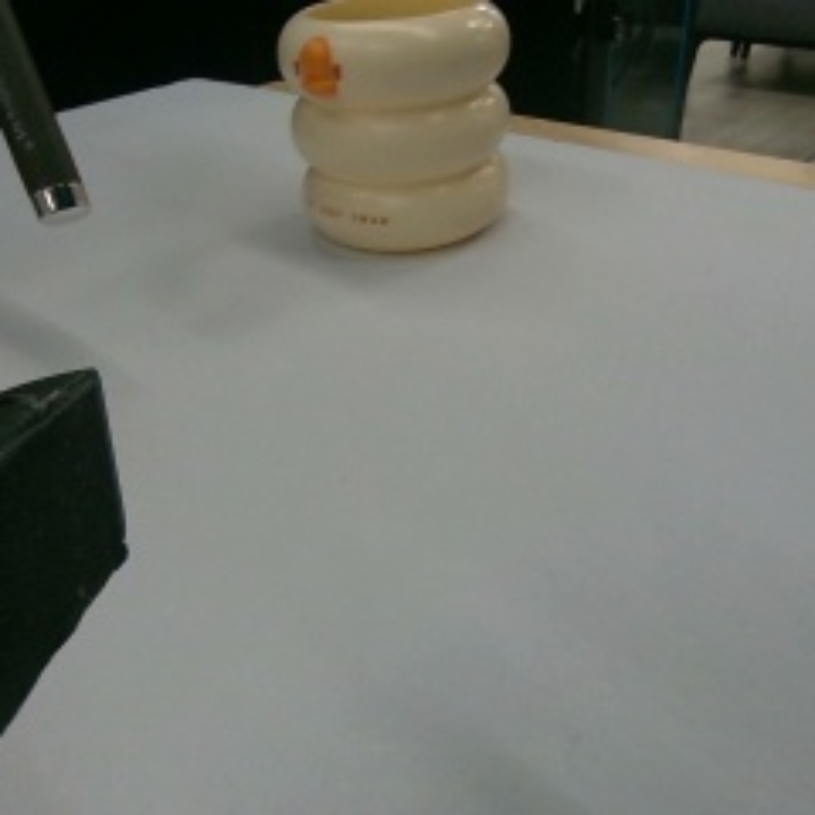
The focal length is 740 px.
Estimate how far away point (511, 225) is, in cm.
37.0
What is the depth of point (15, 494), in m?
0.069
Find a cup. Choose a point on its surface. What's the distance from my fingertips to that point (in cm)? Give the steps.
Where the fingertips would meet: at (488, 450), depth ≈ 11.2 cm
Cup: at (399, 117), depth ≈ 31.1 cm
Forward = object depth − fingertip depth = 31.1 − 11.2 = 19.9 cm
Right of the fingertips ≈ -2.2 cm
Down from the fingertips ≈ -12.9 cm
Straight-line distance = √(forward² + right² + down²) = √(19.9² + (-2.2)² + (-12.9)²) = 23.8 cm
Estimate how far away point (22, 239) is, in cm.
39.2
